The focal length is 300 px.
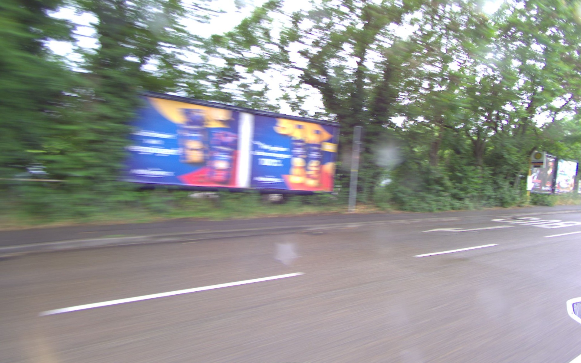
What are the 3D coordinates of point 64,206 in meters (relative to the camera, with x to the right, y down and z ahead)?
(-5.67, 0.55, 7.40)

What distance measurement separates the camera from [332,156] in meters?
12.1

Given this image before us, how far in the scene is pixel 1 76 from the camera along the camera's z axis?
6583 mm

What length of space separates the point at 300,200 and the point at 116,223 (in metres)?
6.67

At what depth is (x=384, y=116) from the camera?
1245cm

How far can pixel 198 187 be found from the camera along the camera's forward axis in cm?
990

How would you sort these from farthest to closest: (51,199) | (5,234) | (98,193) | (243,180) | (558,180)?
1. (558,180)
2. (243,180)
3. (98,193)
4. (51,199)
5. (5,234)

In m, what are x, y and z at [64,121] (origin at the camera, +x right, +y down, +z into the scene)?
(-5.79, -1.52, 7.56)

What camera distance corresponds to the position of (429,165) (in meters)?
14.3

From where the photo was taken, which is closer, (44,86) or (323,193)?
(44,86)

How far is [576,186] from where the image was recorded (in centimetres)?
2498

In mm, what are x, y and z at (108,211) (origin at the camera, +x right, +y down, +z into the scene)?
(-4917, 725, 7955)

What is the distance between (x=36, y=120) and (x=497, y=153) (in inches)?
826

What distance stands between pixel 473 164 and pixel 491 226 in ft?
24.1

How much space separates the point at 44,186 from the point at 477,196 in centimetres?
1848

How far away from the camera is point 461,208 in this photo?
14.6m

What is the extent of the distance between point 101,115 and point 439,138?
14.8m

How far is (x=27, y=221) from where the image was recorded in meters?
6.74

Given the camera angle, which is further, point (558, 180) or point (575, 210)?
point (558, 180)

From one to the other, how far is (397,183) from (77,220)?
500 inches

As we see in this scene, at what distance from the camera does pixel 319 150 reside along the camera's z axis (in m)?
11.8

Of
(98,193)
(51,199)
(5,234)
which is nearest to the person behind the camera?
(5,234)

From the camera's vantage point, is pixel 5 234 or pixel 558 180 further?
pixel 558 180
